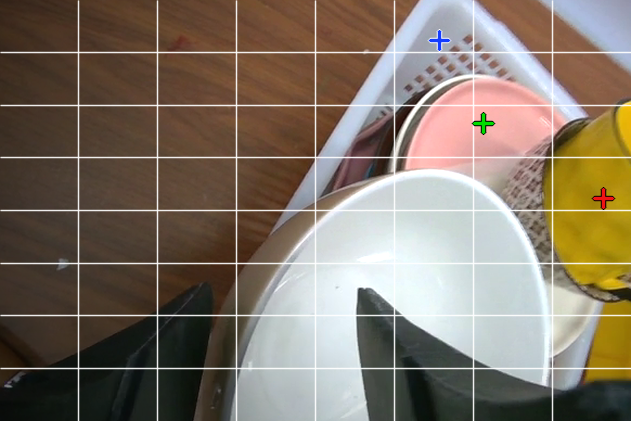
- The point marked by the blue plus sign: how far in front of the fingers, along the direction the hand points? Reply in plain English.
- The point marked by the blue plus sign: 26.3 cm.
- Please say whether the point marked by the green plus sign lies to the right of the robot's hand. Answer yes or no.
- Yes.
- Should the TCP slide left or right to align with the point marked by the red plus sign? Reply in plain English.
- Right, no doubt.
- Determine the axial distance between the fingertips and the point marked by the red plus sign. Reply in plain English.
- Something like 7.6 cm.
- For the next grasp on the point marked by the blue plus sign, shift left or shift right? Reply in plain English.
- Looks like right.
